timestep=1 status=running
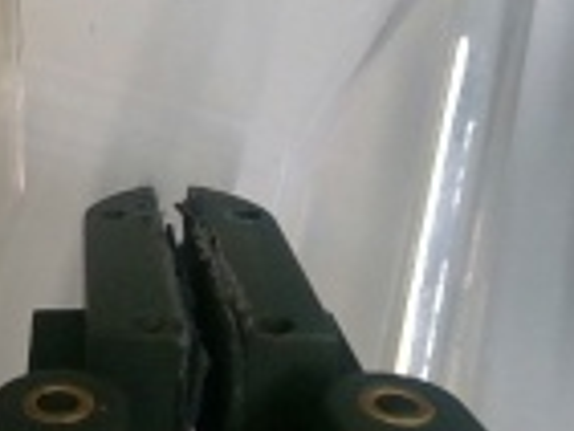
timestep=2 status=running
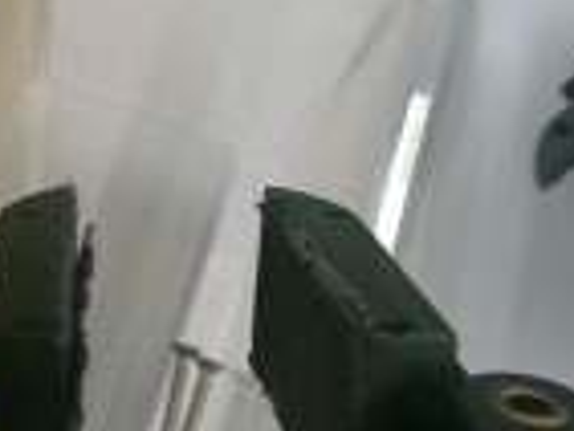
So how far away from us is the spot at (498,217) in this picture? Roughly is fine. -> 26 cm.
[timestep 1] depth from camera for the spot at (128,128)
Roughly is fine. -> 22 cm.
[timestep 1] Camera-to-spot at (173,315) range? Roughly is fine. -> 8 cm.
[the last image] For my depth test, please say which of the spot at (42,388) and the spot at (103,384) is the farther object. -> The spot at (103,384).
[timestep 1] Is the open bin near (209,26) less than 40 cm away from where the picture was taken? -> Yep.
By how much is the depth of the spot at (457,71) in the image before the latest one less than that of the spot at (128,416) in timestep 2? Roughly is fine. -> 9 cm.
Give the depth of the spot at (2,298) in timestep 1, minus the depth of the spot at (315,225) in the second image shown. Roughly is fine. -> 10 cm.
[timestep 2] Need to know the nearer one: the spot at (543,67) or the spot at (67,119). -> The spot at (67,119).
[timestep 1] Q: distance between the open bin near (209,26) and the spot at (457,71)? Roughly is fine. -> 7 cm.
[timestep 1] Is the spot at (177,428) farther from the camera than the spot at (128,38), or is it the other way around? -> The spot at (128,38).
